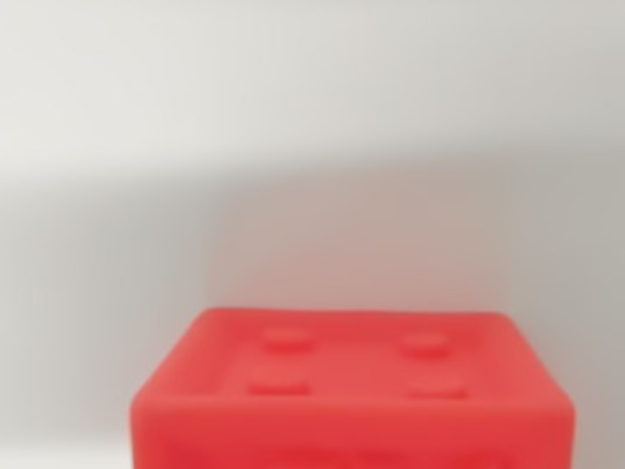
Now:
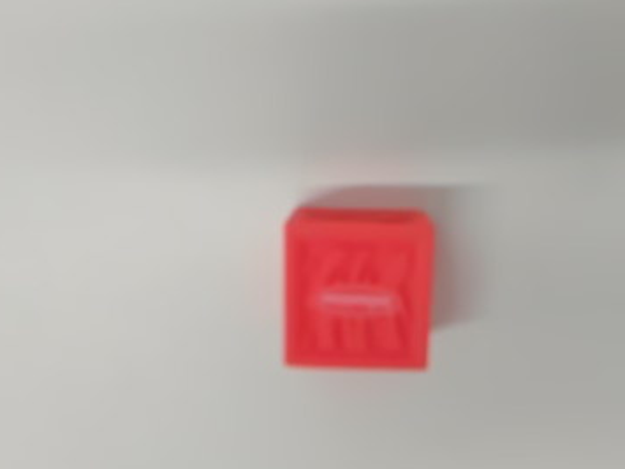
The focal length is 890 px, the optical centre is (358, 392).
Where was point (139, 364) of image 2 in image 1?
out of view
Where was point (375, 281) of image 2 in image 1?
out of view
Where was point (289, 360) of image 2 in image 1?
out of view
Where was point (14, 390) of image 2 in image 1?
out of view
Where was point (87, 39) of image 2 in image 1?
out of view
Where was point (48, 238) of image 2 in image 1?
out of view
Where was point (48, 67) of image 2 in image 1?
out of view
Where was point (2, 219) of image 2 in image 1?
out of view
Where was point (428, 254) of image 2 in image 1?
out of view
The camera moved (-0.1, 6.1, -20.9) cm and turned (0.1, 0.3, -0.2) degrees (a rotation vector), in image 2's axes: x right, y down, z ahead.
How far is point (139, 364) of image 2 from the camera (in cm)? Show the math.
Match in image 1: out of view, so can't triangulate
Estimated depth ≈ 38.6 cm
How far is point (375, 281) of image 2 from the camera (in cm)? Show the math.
Match in image 1: out of view, so can't triangulate
Estimated depth ≈ 32.3 cm
